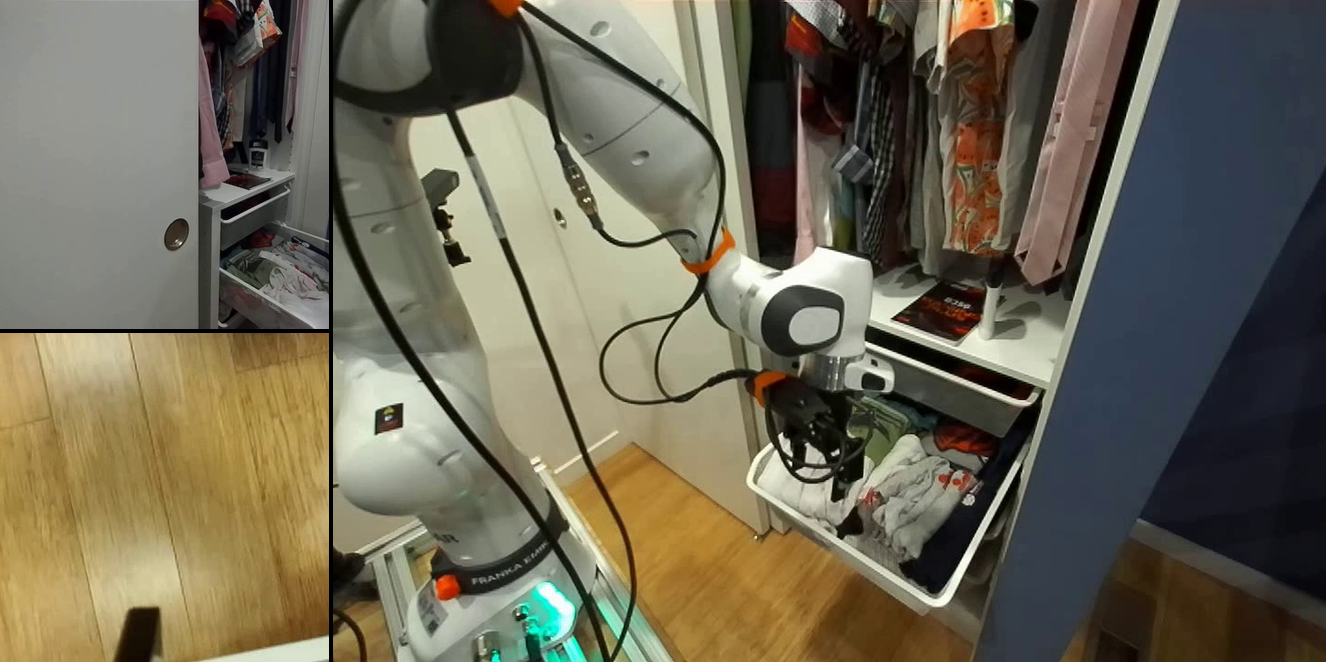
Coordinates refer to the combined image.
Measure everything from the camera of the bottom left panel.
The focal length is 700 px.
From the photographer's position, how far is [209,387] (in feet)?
3.28

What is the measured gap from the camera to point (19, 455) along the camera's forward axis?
3.488 feet

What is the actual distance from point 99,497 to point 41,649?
0.25 metres

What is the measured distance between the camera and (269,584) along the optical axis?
976 mm

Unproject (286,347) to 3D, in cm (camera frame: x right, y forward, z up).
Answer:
(16.9, 97.5, 20.5)

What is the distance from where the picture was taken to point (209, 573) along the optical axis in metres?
1.00

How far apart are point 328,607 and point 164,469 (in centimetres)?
30.4

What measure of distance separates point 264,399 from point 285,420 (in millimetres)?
42

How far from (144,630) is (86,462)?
90.6 cm

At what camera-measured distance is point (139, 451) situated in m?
1.02

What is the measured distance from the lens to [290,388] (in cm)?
97.3

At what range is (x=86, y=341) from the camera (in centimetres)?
104.1

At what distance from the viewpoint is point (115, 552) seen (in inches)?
40.52

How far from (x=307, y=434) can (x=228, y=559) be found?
206mm

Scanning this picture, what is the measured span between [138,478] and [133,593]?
167mm

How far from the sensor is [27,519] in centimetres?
106.1

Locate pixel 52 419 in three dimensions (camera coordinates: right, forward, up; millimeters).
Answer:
(-162, 1052, 112)

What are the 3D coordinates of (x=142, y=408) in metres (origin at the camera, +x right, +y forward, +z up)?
(-0.029, 1.021, 0.127)
